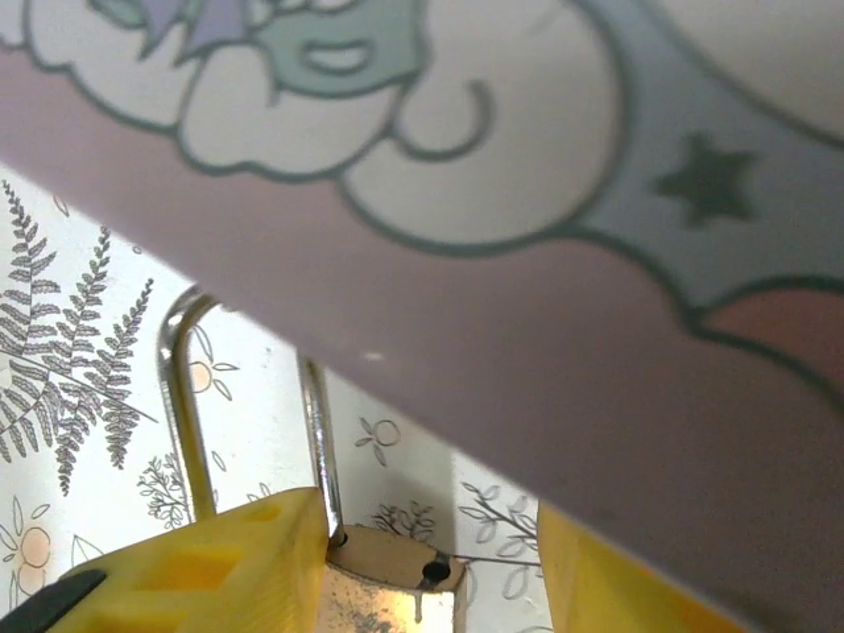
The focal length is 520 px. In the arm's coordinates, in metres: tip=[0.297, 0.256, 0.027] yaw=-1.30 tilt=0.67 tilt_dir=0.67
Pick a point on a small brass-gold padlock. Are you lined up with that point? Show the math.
Small brass-gold padlock: at (388, 583)
Spot straight below the gripper: (451, 499)
Gap right in the image ≈ -0.009 m
Gap up in the image ≈ -0.013 m
Image right, in the arm's axes = (cos(yaw), sin(yaw)) = (cos(-1.30), sin(-1.30)) = (0.267, -0.964)
Image up, in the arm's axes = (-sin(yaw), cos(yaw)) = (0.964, 0.267)
Move = gap right × image right + gap up × image up = -0.009 × (0.267, -0.964) + (-0.013) × (0.964, 0.267) = (-0.015, 0.005) m
Goal = tip + move = (0.297, 0.256) + (-0.015, 0.005) = (0.282, 0.261) m
Length of the move = √((-0.015)² + 0.005²) = 0.016 m
Lined up (within 0.02 m)? 0.016 < 0.02, so yes
